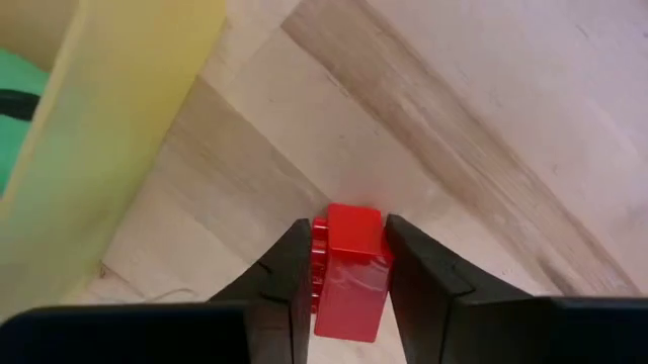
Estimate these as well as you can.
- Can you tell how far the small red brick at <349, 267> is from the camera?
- 0.094 m.
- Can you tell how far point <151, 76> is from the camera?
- 0.080 m.
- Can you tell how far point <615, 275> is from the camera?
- 0.124 m.
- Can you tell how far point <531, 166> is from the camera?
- 0.114 m.
